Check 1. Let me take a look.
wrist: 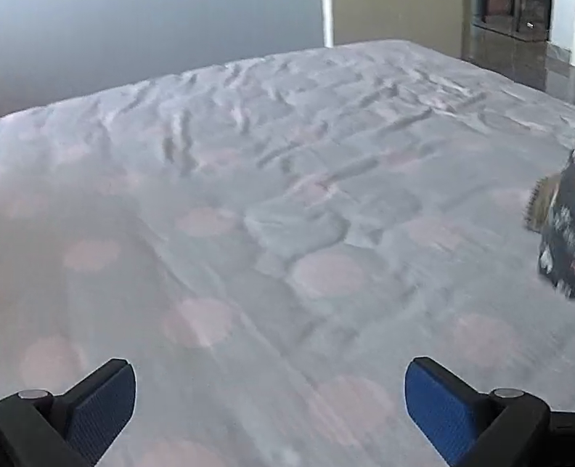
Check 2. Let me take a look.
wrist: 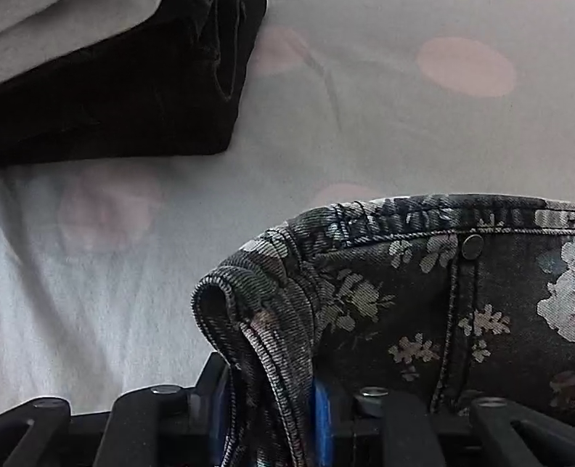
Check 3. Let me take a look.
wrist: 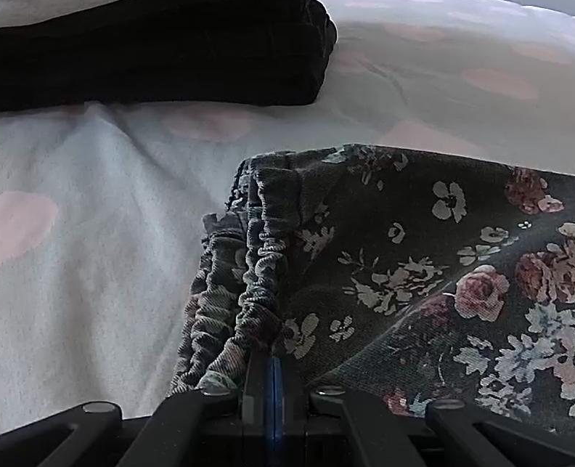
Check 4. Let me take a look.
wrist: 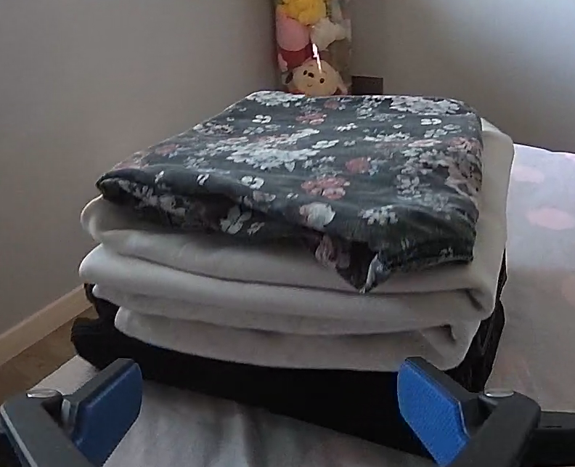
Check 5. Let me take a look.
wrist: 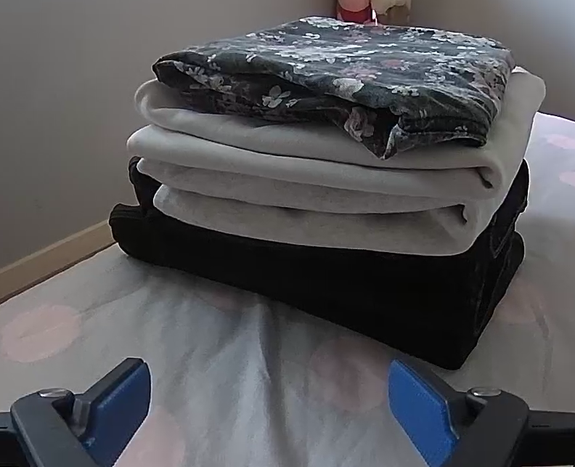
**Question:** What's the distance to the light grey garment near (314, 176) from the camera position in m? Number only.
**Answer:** 0.323

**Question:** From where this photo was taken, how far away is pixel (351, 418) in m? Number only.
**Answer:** 0.325

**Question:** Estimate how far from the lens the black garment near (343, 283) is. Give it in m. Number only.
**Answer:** 0.381

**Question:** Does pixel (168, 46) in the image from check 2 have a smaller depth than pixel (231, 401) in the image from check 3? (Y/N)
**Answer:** N

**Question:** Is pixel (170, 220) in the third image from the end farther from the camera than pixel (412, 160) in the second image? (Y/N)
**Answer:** N

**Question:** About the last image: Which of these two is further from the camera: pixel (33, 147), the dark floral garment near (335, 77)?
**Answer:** pixel (33, 147)

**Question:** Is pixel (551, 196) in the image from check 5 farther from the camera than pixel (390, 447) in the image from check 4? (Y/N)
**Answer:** Y

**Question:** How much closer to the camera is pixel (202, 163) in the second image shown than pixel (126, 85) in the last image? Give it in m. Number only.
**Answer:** 0.985

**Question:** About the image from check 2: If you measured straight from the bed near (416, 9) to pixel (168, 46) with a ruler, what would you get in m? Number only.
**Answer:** 0.241

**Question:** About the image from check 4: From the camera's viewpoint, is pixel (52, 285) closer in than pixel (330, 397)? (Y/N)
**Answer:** N

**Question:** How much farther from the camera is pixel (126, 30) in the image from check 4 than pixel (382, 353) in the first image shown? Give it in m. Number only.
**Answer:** 0.838

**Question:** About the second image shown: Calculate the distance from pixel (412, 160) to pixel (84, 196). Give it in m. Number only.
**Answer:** 0.196

